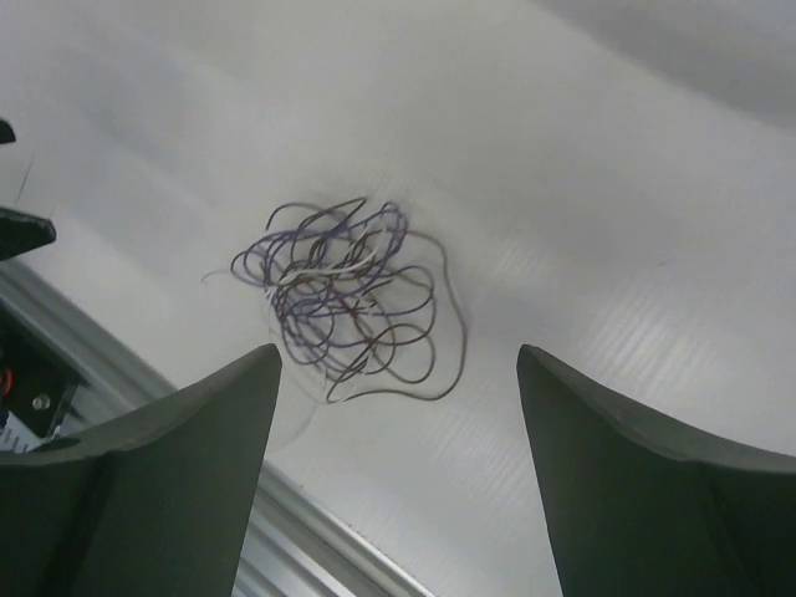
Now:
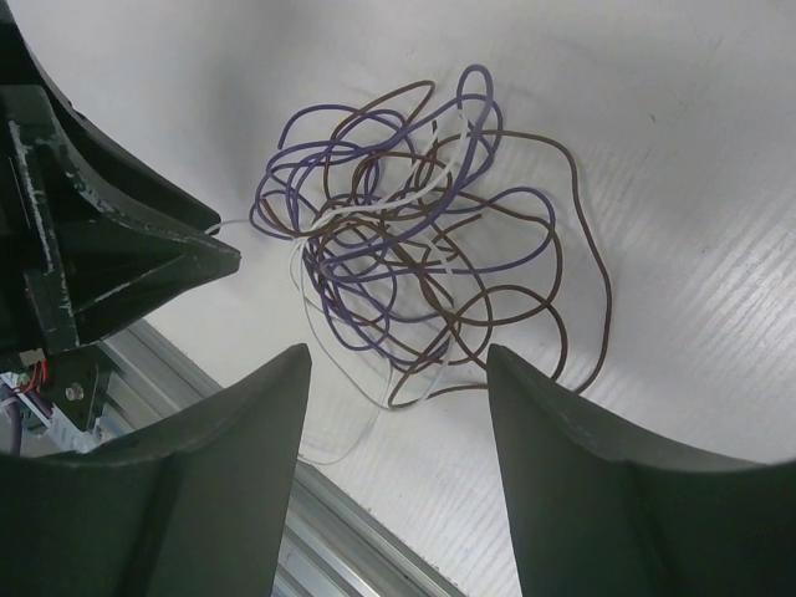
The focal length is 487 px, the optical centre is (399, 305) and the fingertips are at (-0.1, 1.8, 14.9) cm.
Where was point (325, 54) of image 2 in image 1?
[297, 168]
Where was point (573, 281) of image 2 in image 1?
[441, 322]
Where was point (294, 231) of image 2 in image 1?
[265, 282]
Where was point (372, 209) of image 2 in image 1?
[324, 272]
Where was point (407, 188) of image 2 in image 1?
[346, 260]
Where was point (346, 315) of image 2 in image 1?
[298, 340]
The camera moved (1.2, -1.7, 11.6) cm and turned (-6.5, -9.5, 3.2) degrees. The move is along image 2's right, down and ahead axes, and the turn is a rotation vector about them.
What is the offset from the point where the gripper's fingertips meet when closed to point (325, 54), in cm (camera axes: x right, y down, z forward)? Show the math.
Match in image 1: (297, 168)
Lens distortion: small
Corrected for the turn = (297, 168) rotated by (6.5, 9.5, -3.2) degrees = (368, 114)
Disparity in y = 114 - 54 = 60 px
Pixels from centre = 114 - 305 = -191 px
Depth = (focal length × move down - pixels from centre × move ahead) / disparity = (487 × (-1.7) - (-191) × 11.6) / 60 = (-827.9 - (-2215.6)) / 60 = 1387.7 / 60 = 23.1 cm
Right of the camera ≈ -3.6 cm
Down from the camera ≈ -12.0 cm
From the fingertips = (right, down, depth) - fingertips = (-3.6, -12.0, 23.1) - (-0.1, 1.8, 14.9) = (-3.5, -13.8, 8.2) cm
Would the fingertips close on that exact spot? no
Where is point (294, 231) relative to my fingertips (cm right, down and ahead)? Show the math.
Match in image 1: (265, 282)
Lens distortion: small
Corrected for the turn = (265, 282) rotated by (6.5, 9.5, -3.2) degrees = (345, 233)
Disparity in x = 345 - 294 = 51 px
Pixels from centre = 345 - 399 = -54 px
Depth = (focal length × move right - pixels from centre × move ahead) / disparity = (487 × 1.2 - (-54) × 11.6) / 51 = (584.4 - (-626.4)) / 51 = 1210.8 / 51 = 23.7 cm
Right of the camera = (x - centre x) × depth / focal length = (294 - 399) × 23.7 / 487 = -5.1 cm
Down from the camera = (y - centre y) × depth / focal length = (231 - 305) × 23.7 / 487 = -3.6 cm
From the fingertips = (right, down, depth) - fingertips = (-5.1, -3.6, 23.7) - (-0.1, 1.8, 14.9) = (-5.0, -5.4, 8.8) cm
Would the fingertips close on that exact spot? no
